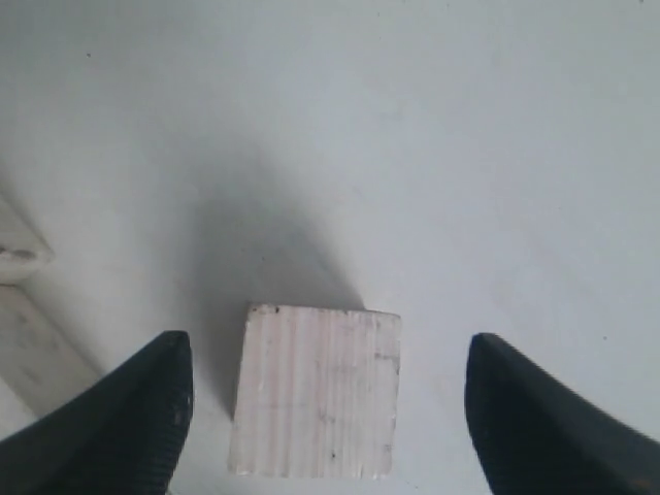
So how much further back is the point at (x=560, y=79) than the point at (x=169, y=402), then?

That's about 0.126m.

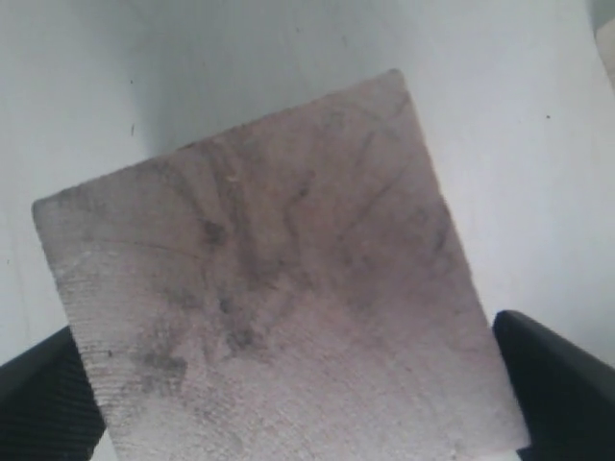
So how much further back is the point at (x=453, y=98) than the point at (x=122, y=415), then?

That's about 0.076m.

